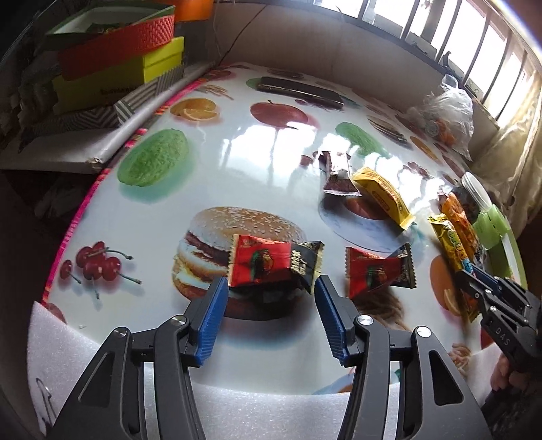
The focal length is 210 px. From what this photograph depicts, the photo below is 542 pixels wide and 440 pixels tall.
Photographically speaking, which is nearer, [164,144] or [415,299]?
[415,299]

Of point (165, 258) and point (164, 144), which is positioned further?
point (164, 144)

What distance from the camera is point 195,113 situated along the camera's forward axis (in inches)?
9.14

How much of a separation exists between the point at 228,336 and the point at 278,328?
0.032 metres

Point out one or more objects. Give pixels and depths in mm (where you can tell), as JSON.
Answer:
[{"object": "long yellow snack bar", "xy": [450, 240]}, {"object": "brown wrapper", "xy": [338, 172], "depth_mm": 183}, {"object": "table", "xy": [257, 159], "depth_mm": 198}, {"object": "yellow packet", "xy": [382, 196], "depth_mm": 184}]

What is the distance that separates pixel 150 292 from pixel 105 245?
0.057 m

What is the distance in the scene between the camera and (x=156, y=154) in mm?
182

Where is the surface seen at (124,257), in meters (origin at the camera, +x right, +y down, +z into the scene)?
(-0.105, 0.022, 0.124)

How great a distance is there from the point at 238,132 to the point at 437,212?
0.914 feet

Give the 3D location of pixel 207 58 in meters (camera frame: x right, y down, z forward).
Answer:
(-0.167, -0.455, 0.406)

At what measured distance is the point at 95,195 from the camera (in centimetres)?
14.4

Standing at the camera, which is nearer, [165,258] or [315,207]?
[165,258]

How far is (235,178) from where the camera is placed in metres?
0.179

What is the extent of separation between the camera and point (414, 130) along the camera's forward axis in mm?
389

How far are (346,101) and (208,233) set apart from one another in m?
0.405

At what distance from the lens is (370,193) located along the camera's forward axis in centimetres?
20.0

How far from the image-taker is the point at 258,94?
0.968 feet

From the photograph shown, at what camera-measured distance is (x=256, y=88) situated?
311 mm
